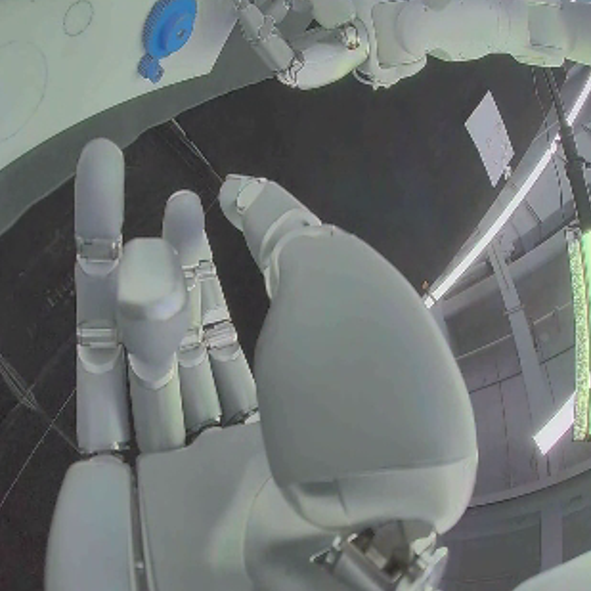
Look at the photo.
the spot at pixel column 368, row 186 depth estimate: 99.2 centimetres
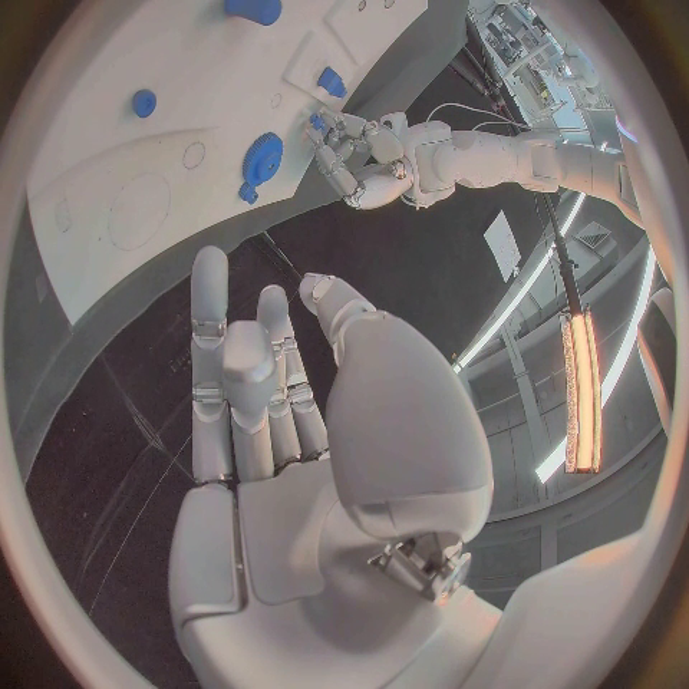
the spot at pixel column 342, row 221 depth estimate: 94.0 centimetres
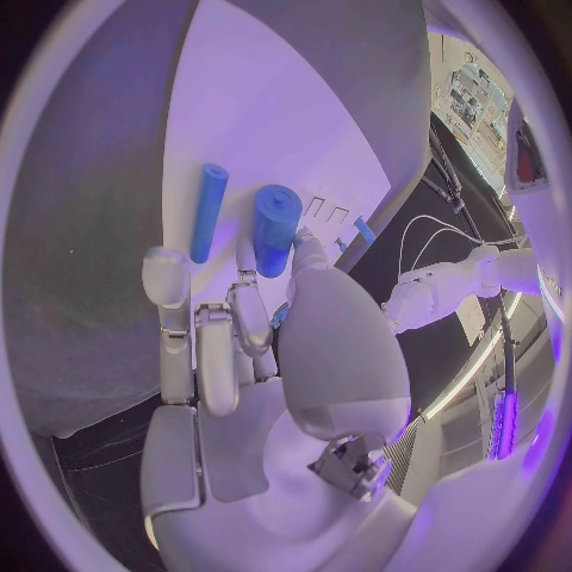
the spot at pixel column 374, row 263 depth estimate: 73.7 centimetres
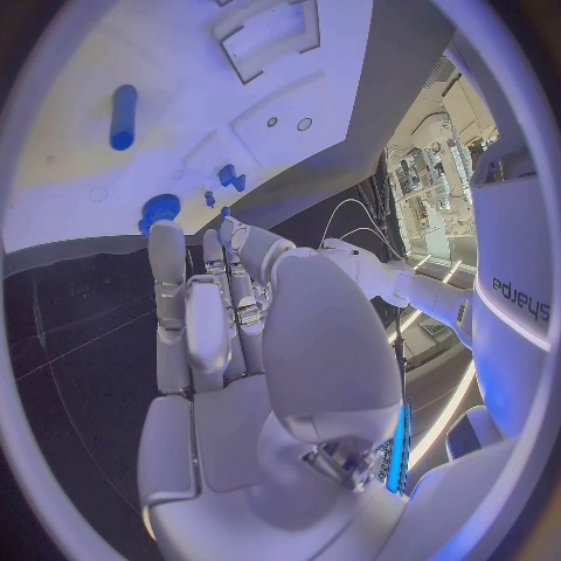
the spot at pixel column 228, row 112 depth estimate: 12.1 centimetres
